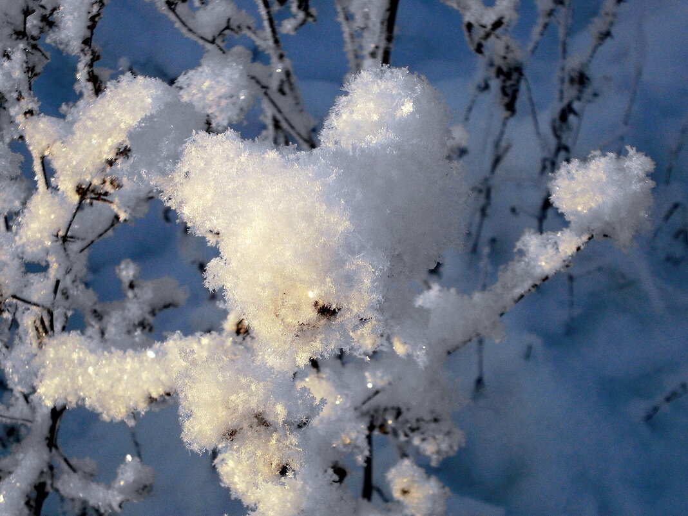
Width of the snow clump at 605,194 please. [millimeters] Roughly is fine. ~23 mm.
how wide would u say the frost-covered stem at 516,288 is
[millimeters] Roughly is fine. ~10 mm.
Quick one: depth of the snow clump at 605,194? [millimeters] Roughly is fine. ~117 mm.
